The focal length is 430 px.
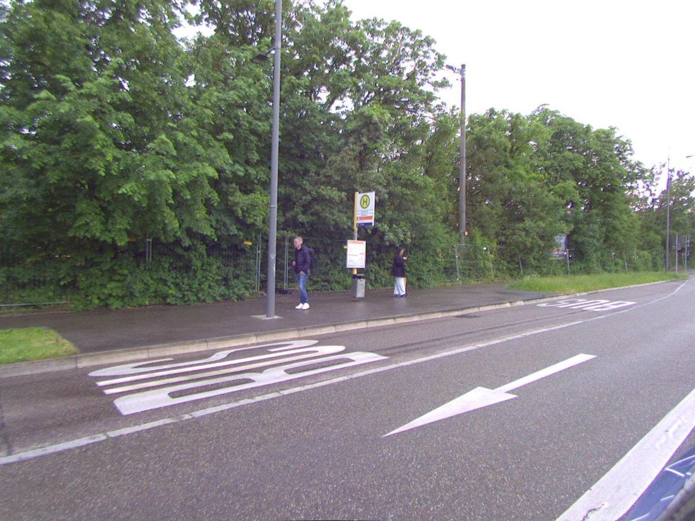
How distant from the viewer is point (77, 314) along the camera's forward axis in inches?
399

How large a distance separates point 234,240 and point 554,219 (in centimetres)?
2180

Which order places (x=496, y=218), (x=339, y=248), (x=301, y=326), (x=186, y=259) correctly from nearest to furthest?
1. (x=301, y=326)
2. (x=186, y=259)
3. (x=339, y=248)
4. (x=496, y=218)

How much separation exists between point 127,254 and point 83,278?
118 centimetres

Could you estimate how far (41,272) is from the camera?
1025 cm

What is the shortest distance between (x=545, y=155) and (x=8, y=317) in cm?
3394

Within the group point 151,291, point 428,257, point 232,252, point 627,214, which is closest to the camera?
point 151,291

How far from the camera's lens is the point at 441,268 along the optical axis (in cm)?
2145

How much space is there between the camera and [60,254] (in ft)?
38.3

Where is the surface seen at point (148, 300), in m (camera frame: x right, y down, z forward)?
(-5.40, 1.04, 11.53)

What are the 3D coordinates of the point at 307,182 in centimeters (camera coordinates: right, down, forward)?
(-141, -260, 1491)

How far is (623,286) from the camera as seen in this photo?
22996 millimetres

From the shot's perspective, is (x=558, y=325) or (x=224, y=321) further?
(x=558, y=325)

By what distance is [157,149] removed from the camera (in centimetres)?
950

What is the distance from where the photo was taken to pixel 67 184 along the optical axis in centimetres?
996

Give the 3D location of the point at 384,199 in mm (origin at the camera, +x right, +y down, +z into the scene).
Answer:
(1466, -2375, 17439)

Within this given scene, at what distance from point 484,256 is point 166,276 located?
59.8 ft

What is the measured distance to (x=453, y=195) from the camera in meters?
26.0

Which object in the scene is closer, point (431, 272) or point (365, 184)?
point (365, 184)

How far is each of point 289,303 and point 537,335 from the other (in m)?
6.51

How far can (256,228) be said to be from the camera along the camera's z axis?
14.3m

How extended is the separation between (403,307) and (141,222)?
7281mm

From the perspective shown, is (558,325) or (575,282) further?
(575,282)
